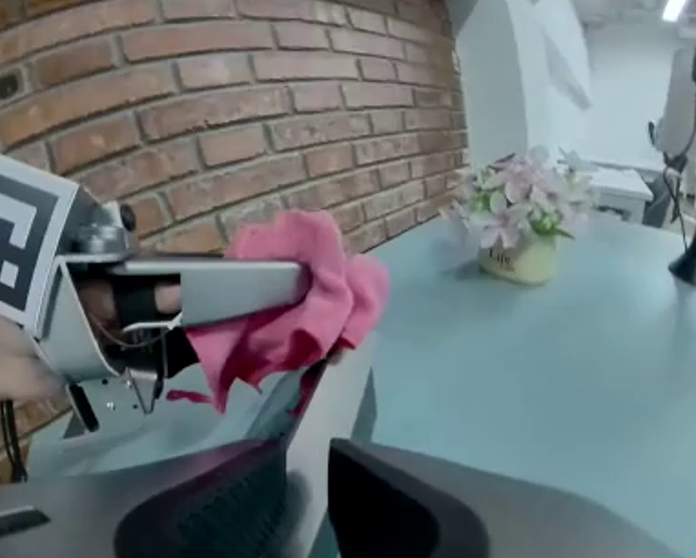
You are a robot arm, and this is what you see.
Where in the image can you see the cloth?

(299, 307)

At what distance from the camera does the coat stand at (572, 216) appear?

This image doesn't seem to have a coat stand in it.

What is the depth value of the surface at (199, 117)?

Estimated at 0.327 meters.

